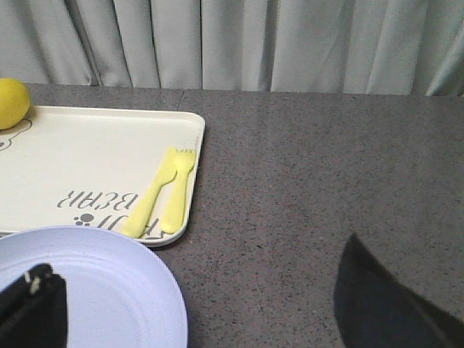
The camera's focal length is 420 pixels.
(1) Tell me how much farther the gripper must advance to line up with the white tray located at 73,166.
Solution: 389 millimeters
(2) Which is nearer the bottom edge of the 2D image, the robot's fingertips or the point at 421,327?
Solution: the point at 421,327
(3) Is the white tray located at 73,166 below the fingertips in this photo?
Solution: no
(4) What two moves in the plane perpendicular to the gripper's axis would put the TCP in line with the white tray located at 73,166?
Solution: 148 millimeters left and 99 millimeters down
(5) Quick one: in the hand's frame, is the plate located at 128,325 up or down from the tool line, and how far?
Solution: 156 millimeters down
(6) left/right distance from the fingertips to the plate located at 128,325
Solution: 52 millimeters left
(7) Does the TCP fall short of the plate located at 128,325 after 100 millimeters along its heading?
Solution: yes
